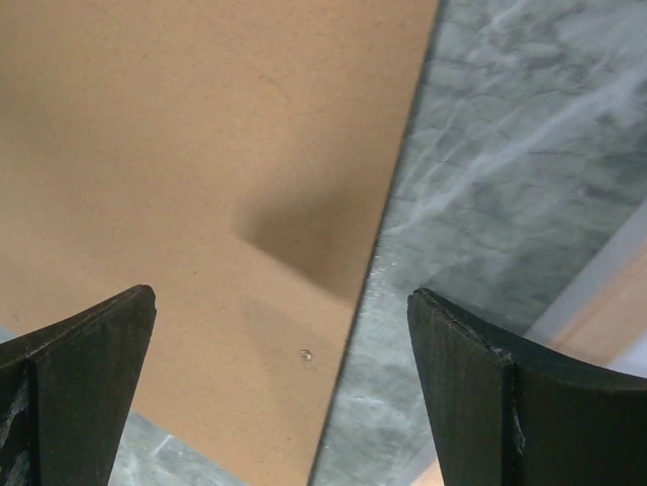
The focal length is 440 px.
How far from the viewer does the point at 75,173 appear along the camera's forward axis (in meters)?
0.213

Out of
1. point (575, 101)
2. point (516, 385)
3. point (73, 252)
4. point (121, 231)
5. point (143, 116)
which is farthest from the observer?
point (73, 252)

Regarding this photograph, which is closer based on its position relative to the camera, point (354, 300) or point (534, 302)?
point (534, 302)

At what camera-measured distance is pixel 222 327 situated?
0.654 feet

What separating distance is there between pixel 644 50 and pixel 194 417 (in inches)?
9.15

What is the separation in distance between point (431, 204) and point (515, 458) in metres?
0.084

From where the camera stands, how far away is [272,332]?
0.617 ft

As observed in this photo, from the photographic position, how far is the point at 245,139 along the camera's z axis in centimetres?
16.8

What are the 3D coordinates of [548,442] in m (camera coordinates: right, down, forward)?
(0.034, 0.031, 0.069)

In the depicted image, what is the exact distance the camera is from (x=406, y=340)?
163mm

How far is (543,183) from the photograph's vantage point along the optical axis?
131 mm

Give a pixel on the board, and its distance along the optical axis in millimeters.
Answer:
(144, 172), 194 millimeters

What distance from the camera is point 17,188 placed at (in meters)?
0.236

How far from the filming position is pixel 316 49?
147 millimetres

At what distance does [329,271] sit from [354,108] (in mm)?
60

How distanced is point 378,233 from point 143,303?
0.082 metres

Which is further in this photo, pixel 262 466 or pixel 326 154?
pixel 262 466

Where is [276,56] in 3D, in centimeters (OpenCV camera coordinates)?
(-1.7, -6.6, 15.3)
